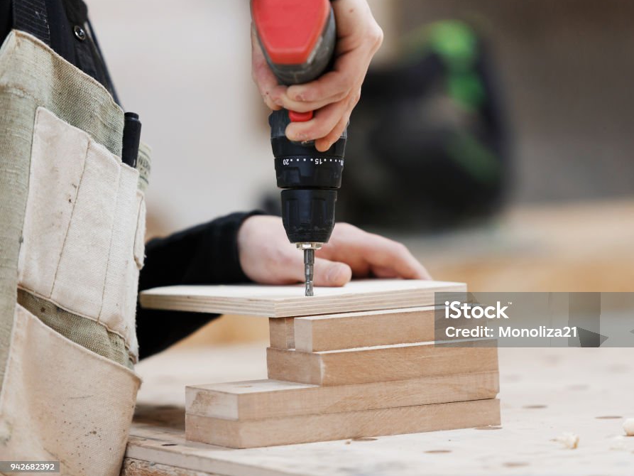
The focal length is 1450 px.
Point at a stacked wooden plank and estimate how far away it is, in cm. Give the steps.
Pixel: (351, 380)
Endpoints: (187, 406), (495, 358)
Apparent span = sqrt((495 - 187)^2 + (406 - 358)^2) = 312 px
Actual span: about 23.5 cm
Depth = focal length * actual span / apparent span = 1450 * 23.5 / 312 = 109.2 cm
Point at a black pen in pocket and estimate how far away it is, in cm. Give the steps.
Pixel: (130, 139)
Endpoints: (129, 166), (132, 113)
Apparent span = sqrt((132 - 129)^2 + (166 - 113)^2) = 53 px
Actual span: about 4.2 cm
Depth = focal length * actual span / apparent span = 1450 * 4.2 / 53 = 114.9 cm
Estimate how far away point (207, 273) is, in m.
1.338
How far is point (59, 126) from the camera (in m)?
1.057
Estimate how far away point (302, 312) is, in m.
1.103
